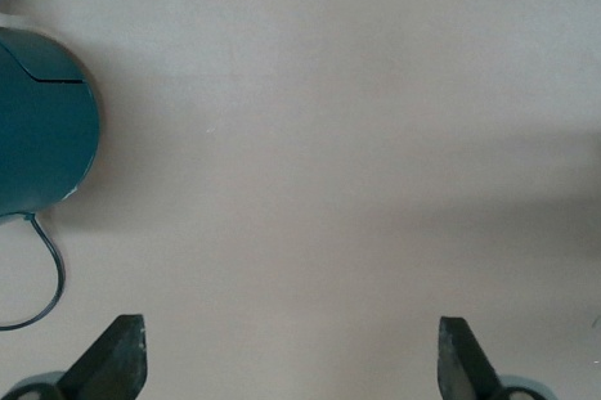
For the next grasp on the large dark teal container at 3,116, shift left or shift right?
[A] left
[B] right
A
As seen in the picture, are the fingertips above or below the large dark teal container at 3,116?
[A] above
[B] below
B
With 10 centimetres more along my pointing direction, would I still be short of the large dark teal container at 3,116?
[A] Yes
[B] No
A
